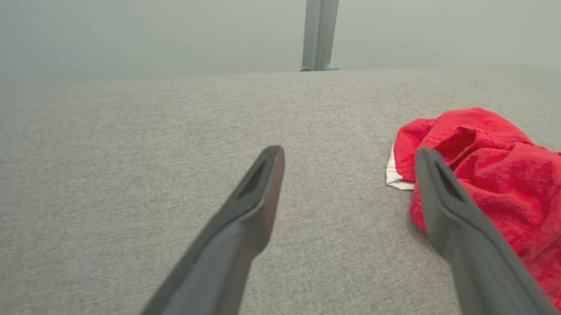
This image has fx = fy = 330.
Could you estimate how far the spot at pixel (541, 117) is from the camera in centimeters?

36.2

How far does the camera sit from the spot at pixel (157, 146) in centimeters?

28.8

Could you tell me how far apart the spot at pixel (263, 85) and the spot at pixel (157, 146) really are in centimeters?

15.5

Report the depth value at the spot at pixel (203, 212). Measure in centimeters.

23.4

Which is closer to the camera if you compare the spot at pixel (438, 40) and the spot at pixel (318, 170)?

spot at pixel (318, 170)

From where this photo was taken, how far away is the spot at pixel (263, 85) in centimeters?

39.7

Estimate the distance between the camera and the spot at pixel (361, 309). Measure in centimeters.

18.4

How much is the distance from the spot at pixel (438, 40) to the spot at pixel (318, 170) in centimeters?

71.2

